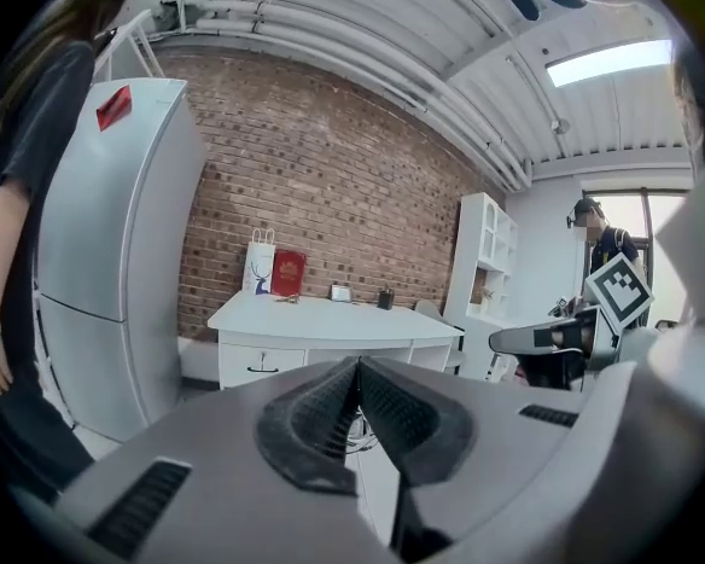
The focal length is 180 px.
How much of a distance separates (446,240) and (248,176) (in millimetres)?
1706

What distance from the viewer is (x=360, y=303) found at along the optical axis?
128.8cm

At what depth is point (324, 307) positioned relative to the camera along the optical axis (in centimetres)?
100.7

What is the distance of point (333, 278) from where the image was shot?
4.021 feet

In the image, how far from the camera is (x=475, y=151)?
1480 millimetres

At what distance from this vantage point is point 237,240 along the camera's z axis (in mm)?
951

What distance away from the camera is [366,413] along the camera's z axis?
0.329ft

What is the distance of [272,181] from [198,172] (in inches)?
17.11

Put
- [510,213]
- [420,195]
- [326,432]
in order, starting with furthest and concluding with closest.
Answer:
[510,213], [420,195], [326,432]

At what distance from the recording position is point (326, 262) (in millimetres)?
1188

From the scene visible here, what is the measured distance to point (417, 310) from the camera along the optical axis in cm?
149.0

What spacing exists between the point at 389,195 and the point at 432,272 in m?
0.80

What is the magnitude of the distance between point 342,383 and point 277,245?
1.09 metres

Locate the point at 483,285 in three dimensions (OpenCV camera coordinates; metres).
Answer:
(1.551, 0.062, 1.890)

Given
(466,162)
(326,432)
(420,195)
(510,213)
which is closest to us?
(326,432)

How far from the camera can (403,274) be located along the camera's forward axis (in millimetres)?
1458

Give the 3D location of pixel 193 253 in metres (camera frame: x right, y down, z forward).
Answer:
(-0.926, -0.155, 0.857)

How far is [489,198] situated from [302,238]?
1.72 metres

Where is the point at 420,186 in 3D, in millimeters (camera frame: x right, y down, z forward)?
(597, -828, 1407)

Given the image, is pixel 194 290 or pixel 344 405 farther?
pixel 194 290

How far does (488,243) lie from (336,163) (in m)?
1.54

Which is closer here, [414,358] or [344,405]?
[344,405]

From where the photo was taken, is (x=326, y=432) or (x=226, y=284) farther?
(x=226, y=284)
